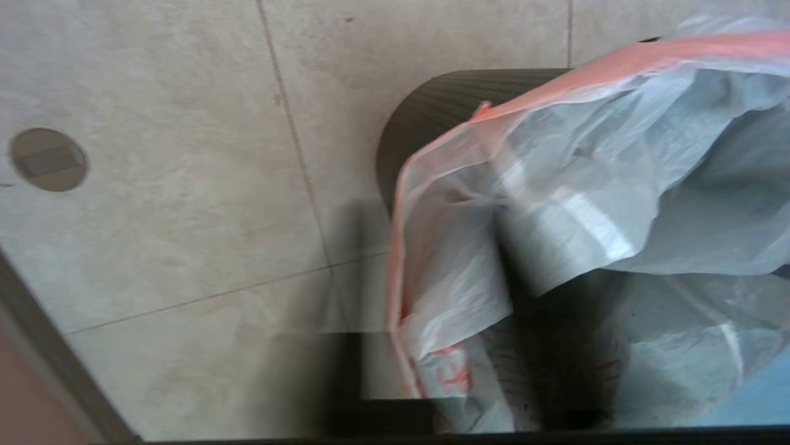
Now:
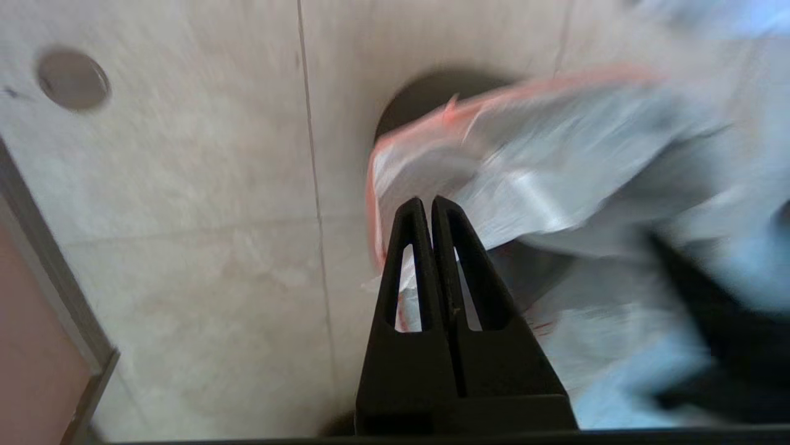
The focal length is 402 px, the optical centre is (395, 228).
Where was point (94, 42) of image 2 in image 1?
[64, 118]
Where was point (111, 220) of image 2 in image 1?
[111, 300]
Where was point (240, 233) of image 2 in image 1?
[248, 294]
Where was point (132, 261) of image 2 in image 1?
[140, 339]
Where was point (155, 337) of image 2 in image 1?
[177, 417]
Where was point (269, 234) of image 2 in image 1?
[279, 290]
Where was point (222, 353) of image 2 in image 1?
[250, 424]
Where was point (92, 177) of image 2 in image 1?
[85, 257]
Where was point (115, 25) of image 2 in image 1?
[82, 96]
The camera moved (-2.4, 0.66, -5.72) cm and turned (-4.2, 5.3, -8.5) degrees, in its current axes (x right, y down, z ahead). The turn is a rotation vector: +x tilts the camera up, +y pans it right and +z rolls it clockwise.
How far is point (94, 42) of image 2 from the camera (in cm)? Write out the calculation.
In image 1: (64, 118)
Lens distortion: small
Corrected for the turn = (64, 118) rotated by (4.2, -5.3, 8.5) degrees = (10, 18)
Parallax in x = 10 - 94 = -84 px
Pixels from centre = 10 - 395 = -385 px
Depth = (focal length × move right - pixels from centre × move ahead) / parallax = (402 × (-2.4) - (-385) × (-5.72)) / (-84) = (-964.8 - 2202.2) / (-84) = -3167 / (-84) = 37.7 cm
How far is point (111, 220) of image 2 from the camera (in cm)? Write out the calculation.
In image 1: (111, 300)
Lens distortion: small
Corrected for the turn = (111, 300) rotated by (4.2, -5.3, 8.5) degrees = (47, 226)
Parallax in x = 47 - 111 = -64 px
Pixels from centre = 47 - 395 = -348 px
Depth = (focal length × move right - pixels from centre × move ahead) / parallax = (402 × (-2.4) - (-348) × (-5.72)) / (-64) = (-964.8 - 1990.56) / (-64) = -2955.36 / (-64) = 46.2 cm
